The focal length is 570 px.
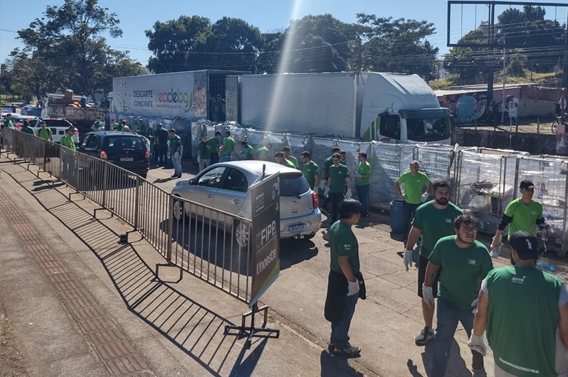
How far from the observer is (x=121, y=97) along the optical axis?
113ft

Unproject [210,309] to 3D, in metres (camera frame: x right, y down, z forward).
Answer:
(-0.94, 1.55, 7.21)

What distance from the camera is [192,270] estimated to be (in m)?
8.45

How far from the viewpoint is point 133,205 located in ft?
35.0

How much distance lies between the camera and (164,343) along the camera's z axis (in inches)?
242

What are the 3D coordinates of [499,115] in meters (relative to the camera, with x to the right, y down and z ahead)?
(15.20, -5.16, 39.88)

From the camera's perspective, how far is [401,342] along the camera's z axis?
6609 millimetres

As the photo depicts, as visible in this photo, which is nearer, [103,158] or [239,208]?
[239,208]

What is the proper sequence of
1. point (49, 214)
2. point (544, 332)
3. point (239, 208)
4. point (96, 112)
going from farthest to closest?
point (96, 112) > point (49, 214) > point (239, 208) > point (544, 332)

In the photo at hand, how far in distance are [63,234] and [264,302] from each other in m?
4.83

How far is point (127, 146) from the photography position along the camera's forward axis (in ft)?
59.0

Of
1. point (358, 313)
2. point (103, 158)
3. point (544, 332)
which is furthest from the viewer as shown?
point (103, 158)

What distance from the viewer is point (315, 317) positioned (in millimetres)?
7262

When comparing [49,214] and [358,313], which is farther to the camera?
[49,214]

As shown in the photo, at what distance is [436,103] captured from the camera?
1928 centimetres

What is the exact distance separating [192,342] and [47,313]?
1913mm

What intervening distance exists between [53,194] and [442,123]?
12.3 meters

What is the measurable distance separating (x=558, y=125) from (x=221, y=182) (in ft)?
76.6

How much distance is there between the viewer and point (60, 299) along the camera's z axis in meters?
7.23

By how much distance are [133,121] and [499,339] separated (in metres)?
28.8

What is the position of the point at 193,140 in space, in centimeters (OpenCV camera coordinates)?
(-389, -208, 2431)

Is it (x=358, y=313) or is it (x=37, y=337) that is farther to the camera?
(x=358, y=313)

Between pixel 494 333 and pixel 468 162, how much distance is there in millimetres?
8769
